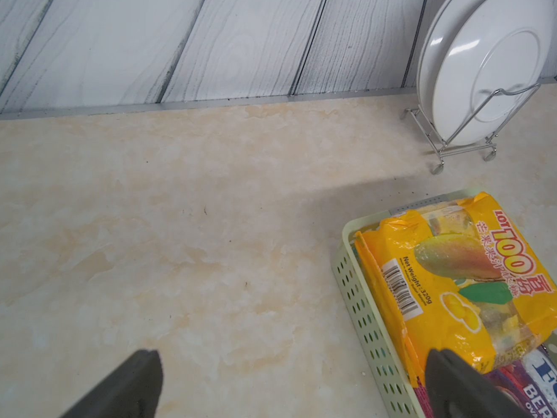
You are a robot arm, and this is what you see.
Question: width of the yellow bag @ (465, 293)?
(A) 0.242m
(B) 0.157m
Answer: B

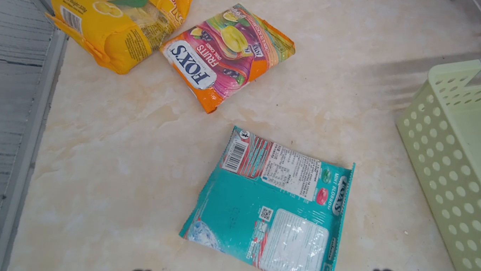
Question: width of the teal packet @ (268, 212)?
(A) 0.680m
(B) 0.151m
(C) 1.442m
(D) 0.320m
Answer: B

